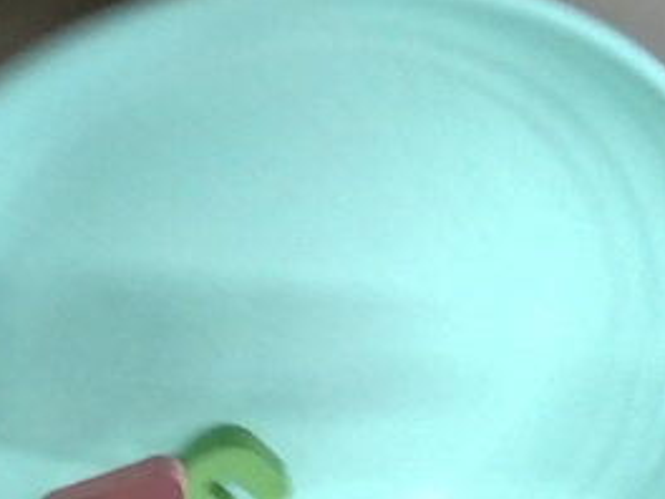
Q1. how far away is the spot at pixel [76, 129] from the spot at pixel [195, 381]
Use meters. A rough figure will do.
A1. 0.07

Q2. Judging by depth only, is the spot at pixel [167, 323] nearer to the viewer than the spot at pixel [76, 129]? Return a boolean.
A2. False

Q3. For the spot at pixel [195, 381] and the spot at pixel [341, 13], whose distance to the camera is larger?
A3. spot at pixel [195, 381]

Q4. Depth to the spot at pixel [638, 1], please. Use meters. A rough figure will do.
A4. 0.20

